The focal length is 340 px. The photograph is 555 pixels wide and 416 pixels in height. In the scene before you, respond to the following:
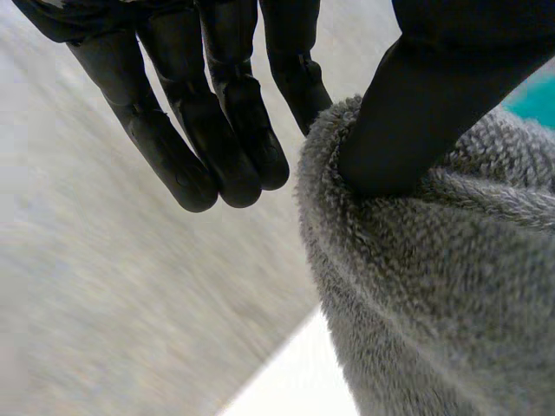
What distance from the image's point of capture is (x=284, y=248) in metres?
0.69

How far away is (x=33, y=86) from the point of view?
1.765ft

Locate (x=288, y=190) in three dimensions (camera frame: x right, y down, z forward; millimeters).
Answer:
(21, -43, 714)

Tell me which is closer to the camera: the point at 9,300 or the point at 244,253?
the point at 9,300

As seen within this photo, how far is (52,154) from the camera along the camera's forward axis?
1.770 feet

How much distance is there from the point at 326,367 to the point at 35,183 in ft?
1.79

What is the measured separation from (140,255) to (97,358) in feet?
0.56

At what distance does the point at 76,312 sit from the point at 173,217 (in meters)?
0.21

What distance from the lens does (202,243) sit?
62.7 cm

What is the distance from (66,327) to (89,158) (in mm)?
272

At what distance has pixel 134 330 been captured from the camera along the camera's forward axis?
0.56m

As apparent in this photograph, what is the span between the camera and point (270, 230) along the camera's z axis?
2.256 ft

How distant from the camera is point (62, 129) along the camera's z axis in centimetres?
54.9

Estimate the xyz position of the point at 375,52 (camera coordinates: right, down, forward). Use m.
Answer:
(0.252, -0.410, 0.874)

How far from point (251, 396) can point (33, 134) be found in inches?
22.73

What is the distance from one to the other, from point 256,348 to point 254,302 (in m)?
0.09

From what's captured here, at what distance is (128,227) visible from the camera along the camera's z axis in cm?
57.7

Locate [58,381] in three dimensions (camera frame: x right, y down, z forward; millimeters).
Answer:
(-333, 259, 511)

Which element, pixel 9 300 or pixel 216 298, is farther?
pixel 216 298

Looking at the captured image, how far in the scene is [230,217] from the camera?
655mm
